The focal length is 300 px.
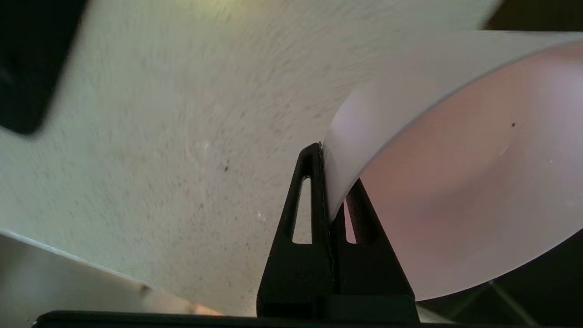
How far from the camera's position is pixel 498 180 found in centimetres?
15.2

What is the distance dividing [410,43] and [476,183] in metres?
0.168

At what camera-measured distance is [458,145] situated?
0.152 meters

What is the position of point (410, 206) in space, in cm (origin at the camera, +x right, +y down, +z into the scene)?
(6.7, 2.2, 16.8)

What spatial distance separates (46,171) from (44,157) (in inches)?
0.53

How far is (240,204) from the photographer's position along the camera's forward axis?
0.294 metres

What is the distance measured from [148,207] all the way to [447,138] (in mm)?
259

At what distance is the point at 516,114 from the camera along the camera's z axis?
13.7 cm

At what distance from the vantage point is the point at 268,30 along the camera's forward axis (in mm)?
251

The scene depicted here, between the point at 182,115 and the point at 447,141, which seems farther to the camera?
the point at 182,115

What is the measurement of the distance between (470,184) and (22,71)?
331 millimetres

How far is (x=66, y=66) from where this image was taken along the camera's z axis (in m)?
0.238

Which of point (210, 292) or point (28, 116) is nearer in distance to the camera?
point (28, 116)

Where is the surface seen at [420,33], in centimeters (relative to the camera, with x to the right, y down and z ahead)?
(11.7, -12.2, 27.0)

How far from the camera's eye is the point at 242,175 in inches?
11.24

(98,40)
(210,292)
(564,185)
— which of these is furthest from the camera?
(210,292)

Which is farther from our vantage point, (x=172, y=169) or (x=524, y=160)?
(x=172, y=169)

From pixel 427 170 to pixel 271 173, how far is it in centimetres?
15.9

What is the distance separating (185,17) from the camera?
240 millimetres

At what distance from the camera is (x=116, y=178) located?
0.270 meters

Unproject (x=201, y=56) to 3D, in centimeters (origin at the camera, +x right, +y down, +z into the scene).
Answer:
(-7.7, -9.4, 25.0)

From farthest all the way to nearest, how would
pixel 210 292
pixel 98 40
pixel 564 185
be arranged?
pixel 210 292
pixel 98 40
pixel 564 185

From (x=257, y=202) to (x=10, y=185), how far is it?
0.218m
